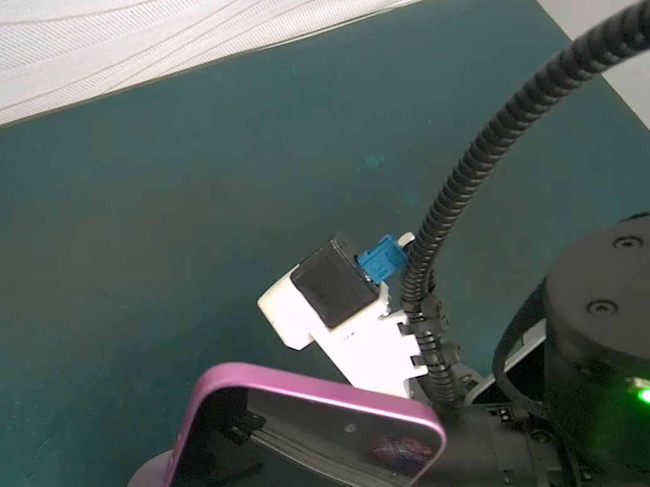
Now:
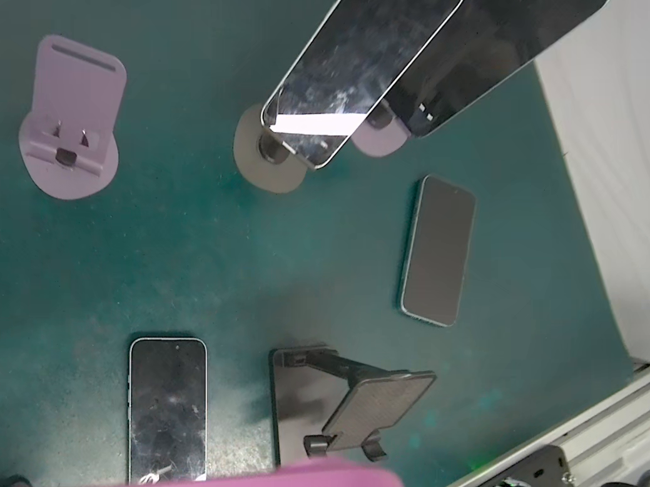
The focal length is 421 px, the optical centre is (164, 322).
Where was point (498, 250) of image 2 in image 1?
out of view
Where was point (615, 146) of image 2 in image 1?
out of view
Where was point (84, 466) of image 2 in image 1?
out of view
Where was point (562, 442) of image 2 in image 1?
out of view
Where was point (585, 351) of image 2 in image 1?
out of view
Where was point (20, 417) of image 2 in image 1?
out of view
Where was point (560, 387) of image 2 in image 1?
out of view
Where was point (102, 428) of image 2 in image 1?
out of view
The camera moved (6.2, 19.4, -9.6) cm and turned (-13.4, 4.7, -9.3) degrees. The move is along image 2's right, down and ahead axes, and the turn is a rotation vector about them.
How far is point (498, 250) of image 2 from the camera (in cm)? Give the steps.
Same point in image 1: out of view, so can't triangulate
Estimated depth ≈ 48.4 cm
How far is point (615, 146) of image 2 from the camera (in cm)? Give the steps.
Same point in image 1: out of view, so can't triangulate
Estimated depth ≈ 51.4 cm
